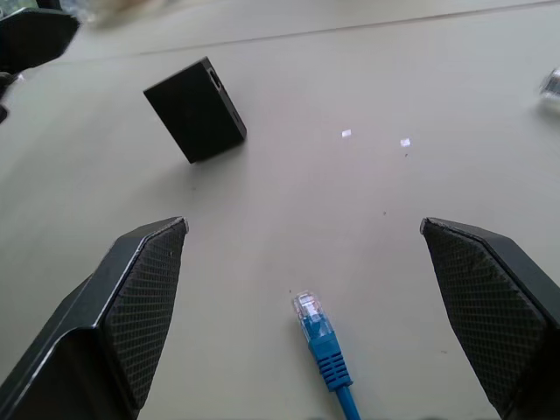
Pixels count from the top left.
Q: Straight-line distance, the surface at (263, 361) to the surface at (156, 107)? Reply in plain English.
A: My estimate is 17.5 centimeters.
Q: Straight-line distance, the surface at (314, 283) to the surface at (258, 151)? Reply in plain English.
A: My estimate is 11.2 centimeters.
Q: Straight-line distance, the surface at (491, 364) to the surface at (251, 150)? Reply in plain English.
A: My estimate is 20.4 centimeters.
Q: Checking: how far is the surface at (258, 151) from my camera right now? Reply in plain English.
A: Around 24.6 centimeters.
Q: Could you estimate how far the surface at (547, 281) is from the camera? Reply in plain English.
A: That's 6.3 centimeters.
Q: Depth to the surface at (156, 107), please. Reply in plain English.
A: Close to 23.3 centimeters.
